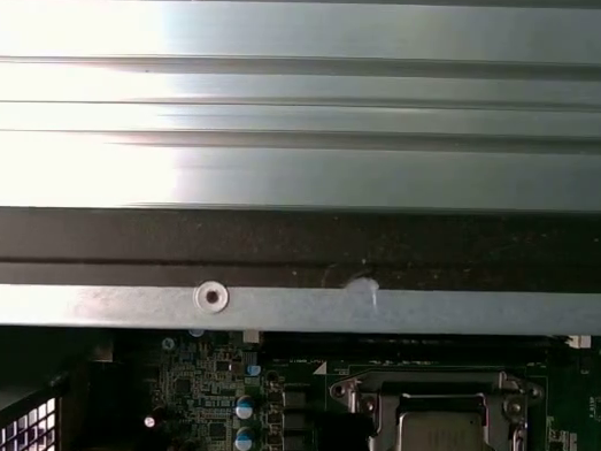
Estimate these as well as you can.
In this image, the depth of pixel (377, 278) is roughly 7 cm.
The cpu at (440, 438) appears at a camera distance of 21 cm.
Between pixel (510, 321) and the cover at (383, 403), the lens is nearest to pixel (510, 321).
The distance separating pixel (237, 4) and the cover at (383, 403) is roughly 22 cm.
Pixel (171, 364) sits 22 cm from the camera.
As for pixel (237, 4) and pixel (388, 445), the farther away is pixel (237, 4).
